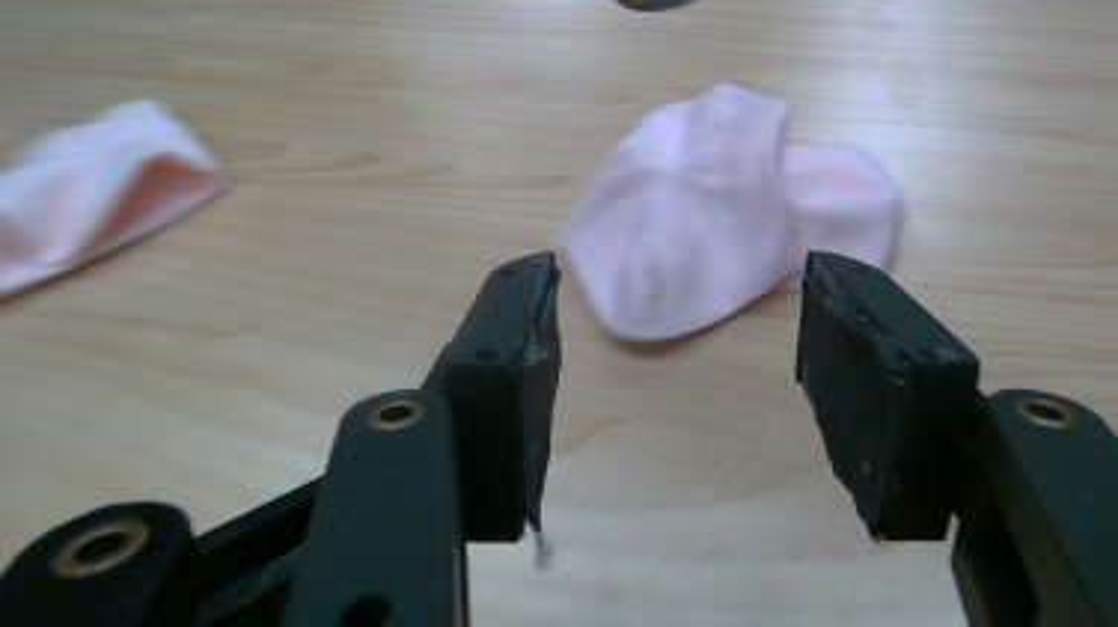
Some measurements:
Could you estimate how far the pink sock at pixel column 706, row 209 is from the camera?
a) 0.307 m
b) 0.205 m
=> b
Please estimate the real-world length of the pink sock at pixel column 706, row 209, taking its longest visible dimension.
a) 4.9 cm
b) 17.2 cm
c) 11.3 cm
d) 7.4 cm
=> c
